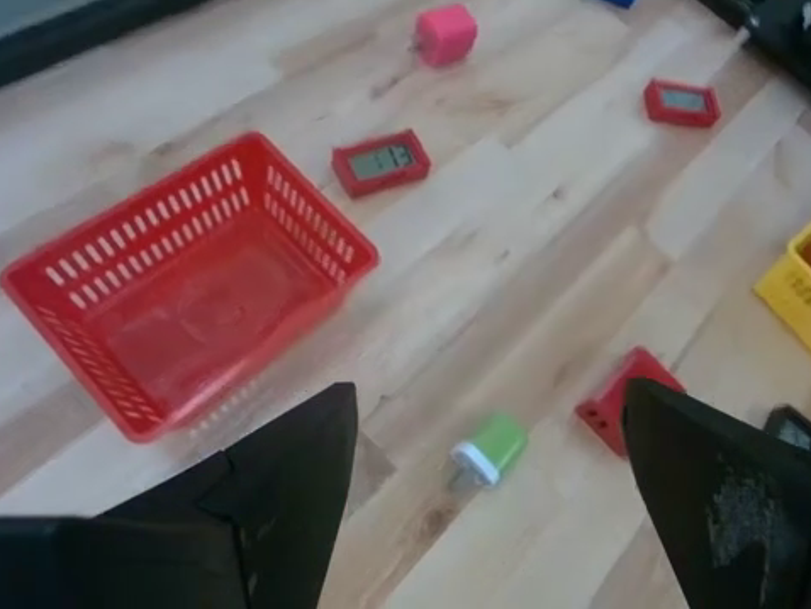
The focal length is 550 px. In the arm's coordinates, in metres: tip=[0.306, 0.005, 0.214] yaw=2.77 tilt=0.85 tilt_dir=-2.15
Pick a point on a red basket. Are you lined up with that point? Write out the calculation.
Red basket: at (168, 296)
Going straight down, the gripper lands at: (373, 524)
Gap right in the image ≈ -0.131 m
Gap up in the image ≈ 0.124 m
Image right, in the arm's axes = (cos(yaw), sin(yaw)) = (cos(2.77), sin(2.77)) = (-0.932, 0.363)
Image up, in the arm's axes = (-sin(yaw), cos(yaw)) = (-0.363, -0.932)
Move = gap right · image right + gap up · image up = -0.131 · (-0.932, 0.363) + 0.124 · (-0.363, -0.932) = (0.077, -0.163) m
Goal = tip + move = (0.306, 0.005) + (0.077, -0.163) = (0.383, -0.158) m
Distance to move = √(0.077² + (-0.163)²) = 0.180 m
Lined up (within 0.02 m)? 0.180 ≥ 0.02, so no
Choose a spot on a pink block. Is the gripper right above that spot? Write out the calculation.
Pink block: at (445, 51)
Going straight down, the gripper lands at: (373, 524)
Gap right in the image ≈ 0.033 m
Gap up in the image ≈ 0.354 m
Image right, in the arm's axes = (cos(yaw), sin(yaw)) = (cos(2.77), sin(2.77)) = (-0.932, 0.363)
Image up, in the arm's axes = (-sin(yaw), cos(yaw)) = (-0.363, -0.932)
Move = gap right · image right + gap up · image up = 0.033 · (-0.932, 0.363) + 0.354 · (-0.363, -0.932) = (-0.159, -0.318) m
Goal = tip + move = (0.306, 0.005) + (-0.159, -0.318) = (0.147, -0.313) m
Distance to move = √((-0.159)² + (-0.318)²) = 0.356 m
Lined up (within 0.02 m)? 0.356 ≥ 0.02, so no
